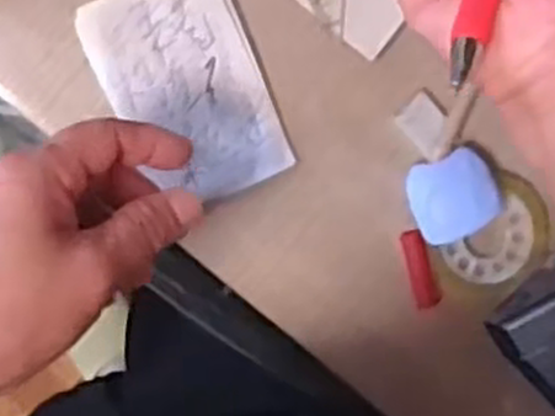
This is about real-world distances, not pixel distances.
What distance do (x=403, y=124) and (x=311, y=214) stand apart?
0.063 metres

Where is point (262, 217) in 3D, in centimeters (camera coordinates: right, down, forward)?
(-0.7, 0.4, 47.7)

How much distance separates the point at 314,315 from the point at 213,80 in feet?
0.421

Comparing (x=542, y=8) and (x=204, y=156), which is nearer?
(x=542, y=8)

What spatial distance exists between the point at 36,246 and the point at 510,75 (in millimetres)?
164

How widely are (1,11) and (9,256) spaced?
0.171 m

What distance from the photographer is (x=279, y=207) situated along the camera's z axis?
47.8cm

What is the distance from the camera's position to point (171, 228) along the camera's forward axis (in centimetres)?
35.7

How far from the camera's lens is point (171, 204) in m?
0.360

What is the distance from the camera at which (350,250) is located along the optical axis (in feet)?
1.588

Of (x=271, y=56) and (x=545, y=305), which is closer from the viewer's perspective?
(x=545, y=305)

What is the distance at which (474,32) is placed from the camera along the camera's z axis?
0.302 meters

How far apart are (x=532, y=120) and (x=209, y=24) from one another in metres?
0.189

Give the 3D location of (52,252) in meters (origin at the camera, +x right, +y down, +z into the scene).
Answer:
(-0.076, 0.015, 0.321)

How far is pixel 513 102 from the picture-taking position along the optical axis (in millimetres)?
311

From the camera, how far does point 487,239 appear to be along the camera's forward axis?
1.601 feet

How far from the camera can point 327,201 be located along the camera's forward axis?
1.574 ft

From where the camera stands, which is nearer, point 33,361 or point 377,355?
point 33,361

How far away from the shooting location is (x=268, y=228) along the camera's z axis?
0.478m

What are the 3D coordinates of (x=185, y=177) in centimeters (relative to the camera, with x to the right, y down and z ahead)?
(-4.4, -1.4, 45.7)

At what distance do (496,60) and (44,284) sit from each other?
164 millimetres
